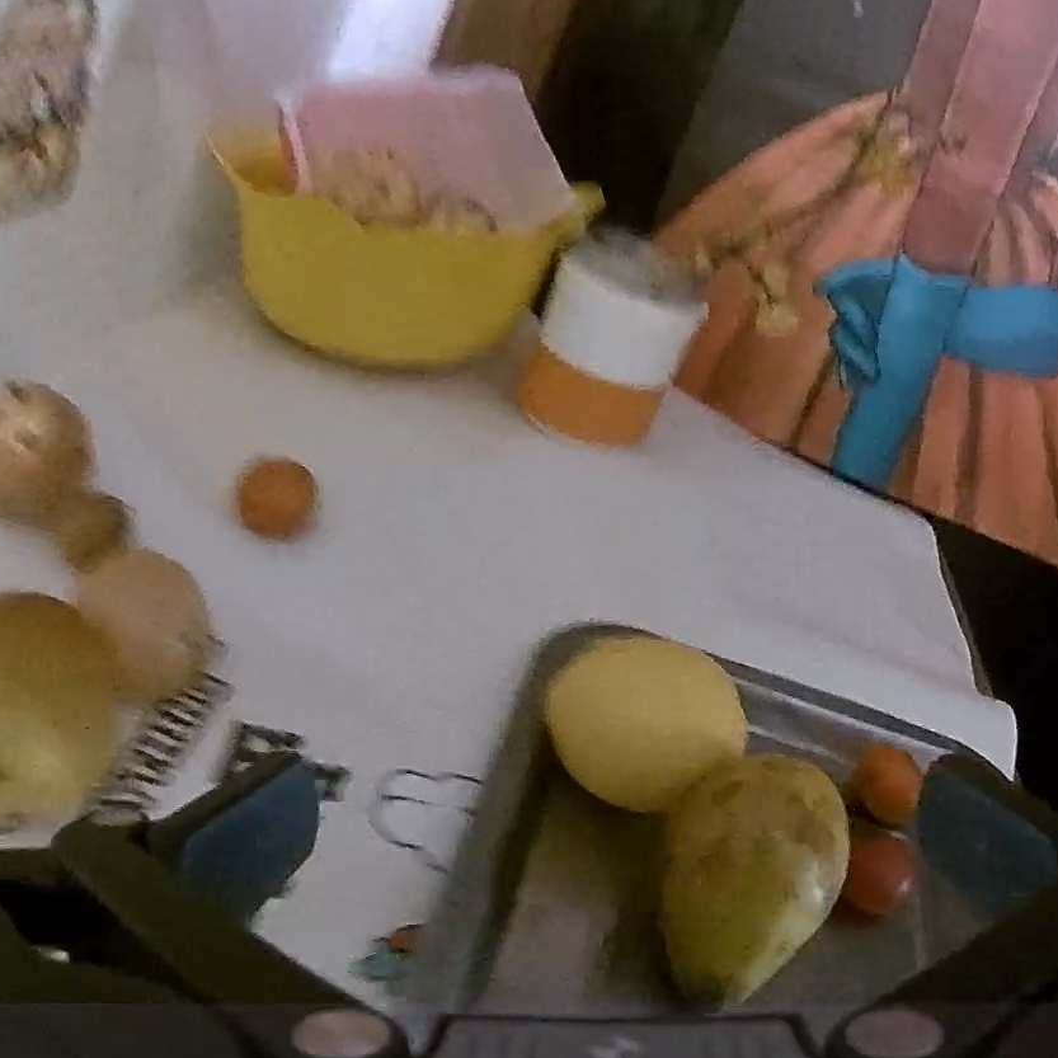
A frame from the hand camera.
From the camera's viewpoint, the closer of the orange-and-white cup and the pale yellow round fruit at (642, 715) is the pale yellow round fruit.
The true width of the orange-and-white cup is 7.6cm.
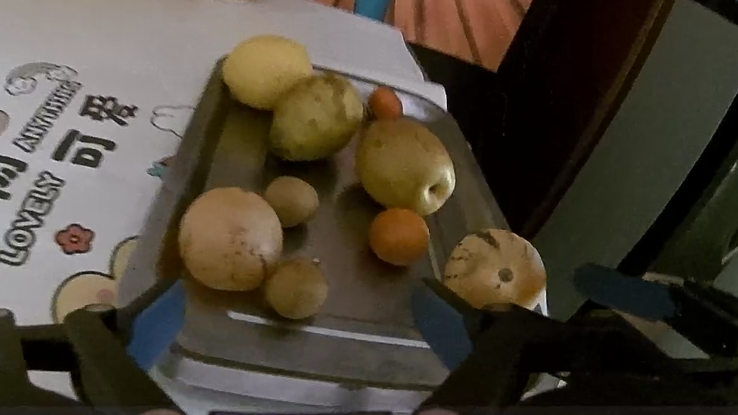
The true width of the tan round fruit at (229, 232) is 4.5cm.
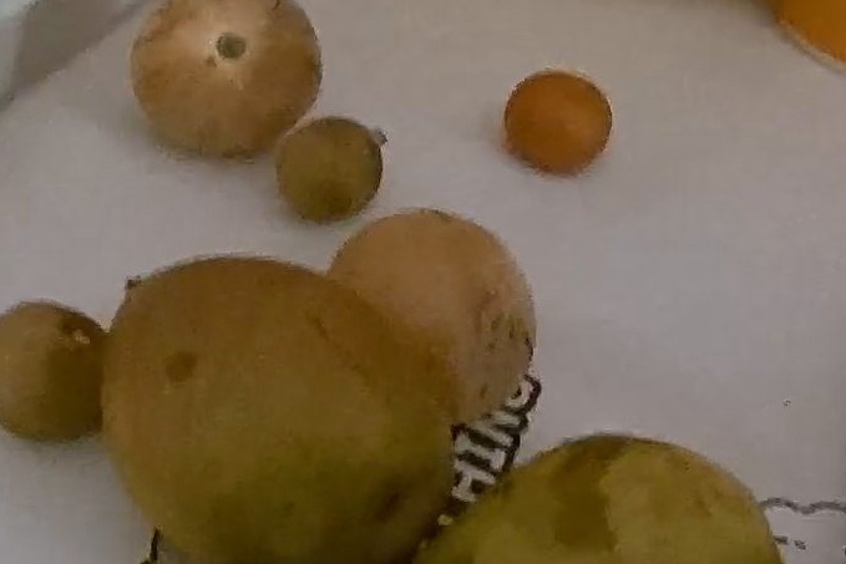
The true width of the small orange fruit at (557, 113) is 3.2cm.
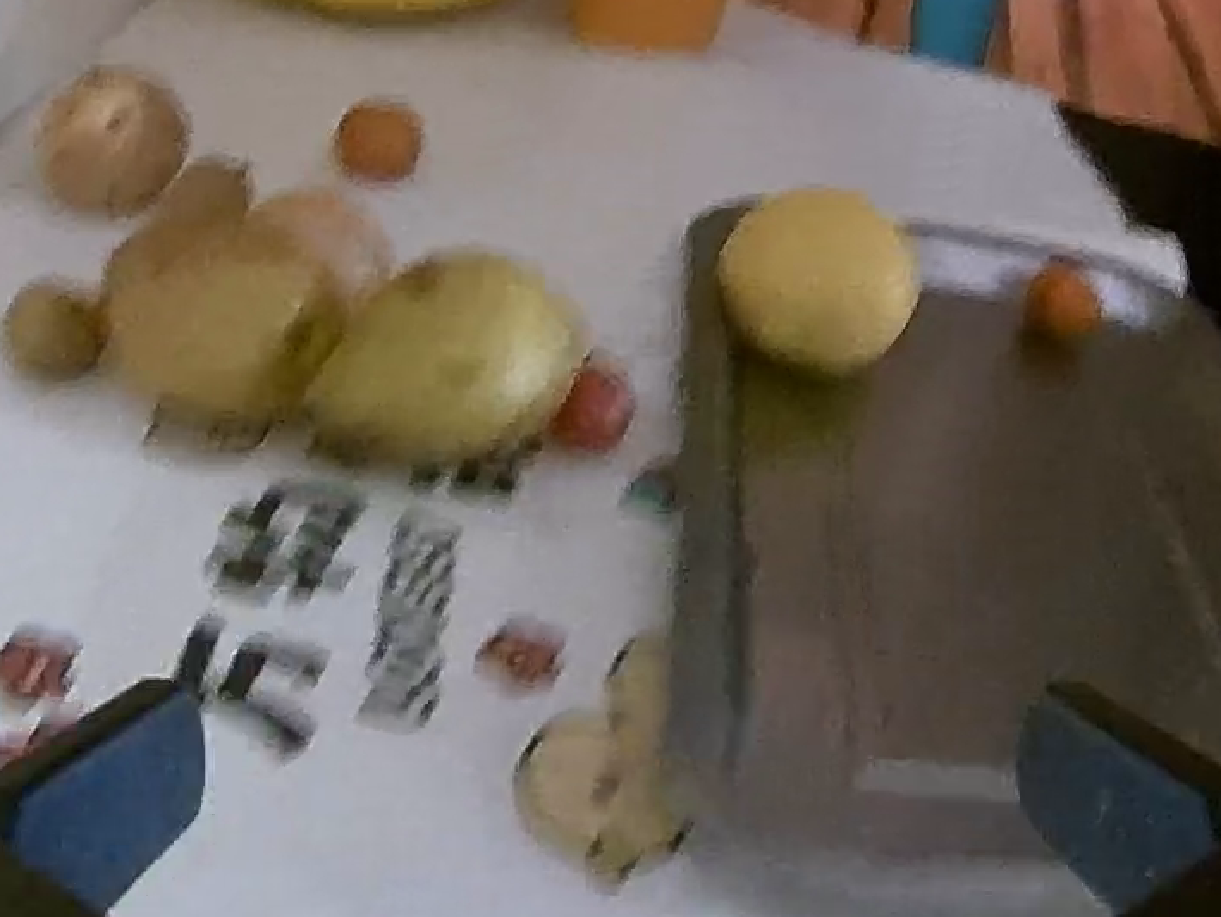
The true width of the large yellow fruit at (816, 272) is 6.3cm.
